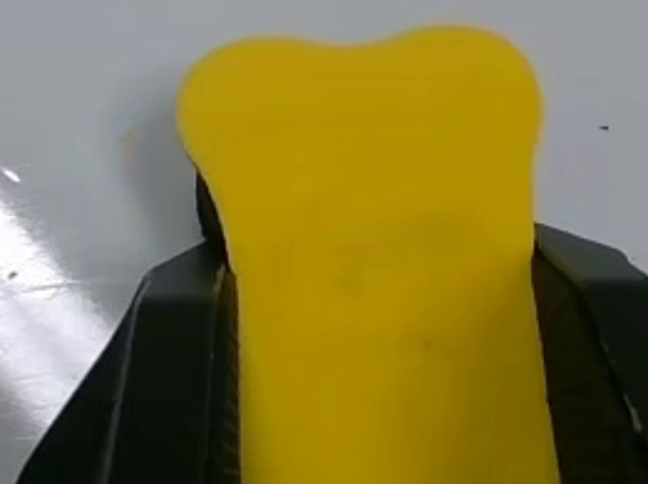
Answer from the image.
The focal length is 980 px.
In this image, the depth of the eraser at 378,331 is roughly 3.5 inches.
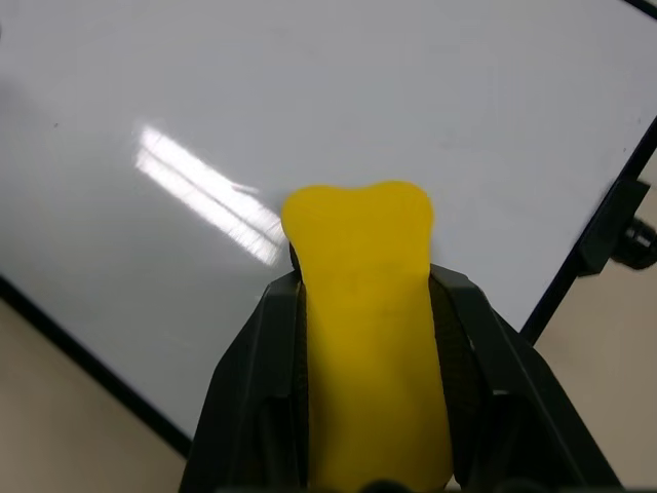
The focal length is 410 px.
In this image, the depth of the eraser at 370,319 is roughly 3.4 inches.
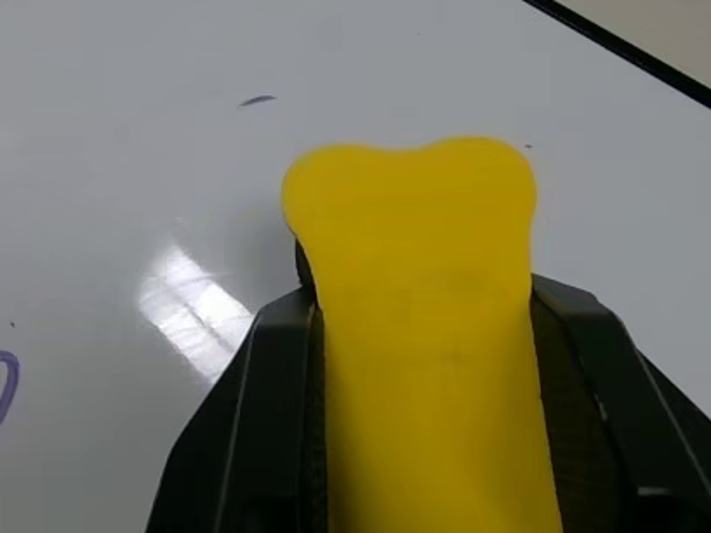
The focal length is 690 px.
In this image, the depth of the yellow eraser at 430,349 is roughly 3.5 inches.
